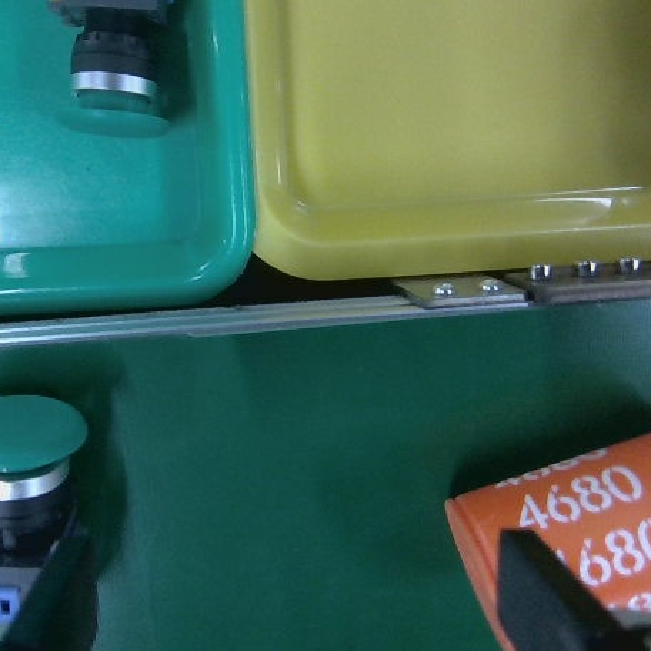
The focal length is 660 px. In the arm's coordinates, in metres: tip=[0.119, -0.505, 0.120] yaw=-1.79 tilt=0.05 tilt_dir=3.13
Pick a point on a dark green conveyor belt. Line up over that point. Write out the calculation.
Dark green conveyor belt: pixel (269, 437)
Spot straight below the gripper: (273, 429)
Gap right in the picture ≈ -0.001 m
Gap up in the picture ≈ -0.003 m
Picture right, in the arm's axes = (cos(yaw), sin(yaw)) = (cos(-1.79), sin(-1.79)) = (-0.217, -0.976)
Picture up, in the arm's axes = (-sin(yaw), cos(yaw)) = (0.976, -0.217)
Move = gap right * picture right + gap up * picture up = -0.001 * (-0.217, -0.976) + (-0.003) * (0.976, -0.217) = (-0.003, 0.002) m
Target = tip + move = (0.119, -0.505) + (-0.003, 0.002) = (0.116, -0.503) m
Length of the move = sqrt((-0.003)^2 + 0.002^2) = 0.004 m
Lined up before the move (within 0.02 m)? 0.004 < 0.02, so yes
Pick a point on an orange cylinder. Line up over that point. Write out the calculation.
Orange cylinder: pixel (581, 516)
Spot straight below the gripper: (273, 429)
Gap right in the picture ≈ 0.103 m
Gap up in the picture ≈ -0.025 m
Picture right, in the arm's axes = (cos(yaw), sin(yaw)) = (cos(-1.79), sin(-1.79)) = (-0.217, -0.976)
Picture up, in the arm's axes = (-sin(yaw), cos(yaw)) = (0.976, -0.217)
Move = gap right * picture right + gap up * picture up = 0.103 * (-0.217, -0.976) + (-0.025) * (0.976, -0.217) = (-0.047, -0.095) m
Target = tip + move = (0.119, -0.505) + (-0.047, -0.095) = (0.072, -0.600) m
Length of the move = sqrt((-0.047)^2 + (-0.095)^2) = 0.106 m
Lined up before the move (within 0.02 m)? 0.106 >= 0.02, so no
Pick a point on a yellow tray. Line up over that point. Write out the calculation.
Yellow tray: pixel (468, 223)
Spot straight below the gripper: (273, 429)
Gap right in the picture ≈ 0.074 m
Gap up in the picture ≈ 0.074 m
Picture right, in the arm's axes = (cos(yaw), sin(yaw)) = (cos(-1.79), sin(-1.79)) = (-0.217, -0.976)
Picture up, in the arm's axes = (-sin(yaw), cos(yaw)) = (0.976, -0.217)
Move = gap right * picture right + gap up * picture up = 0.074 * (-0.217, -0.976) + 0.074 * (0.976, -0.217) = (0.056, -0.088) m
Target = tip + move = (0.119, -0.505) + (0.056, -0.088) = (0.175, -0.593) m
Length of the move = sqrt(0.056^2 + (-0.088)^2) = 0.104 m
Lined up before the move (within 0.02 m)? 0.104 >= 0.02, so no
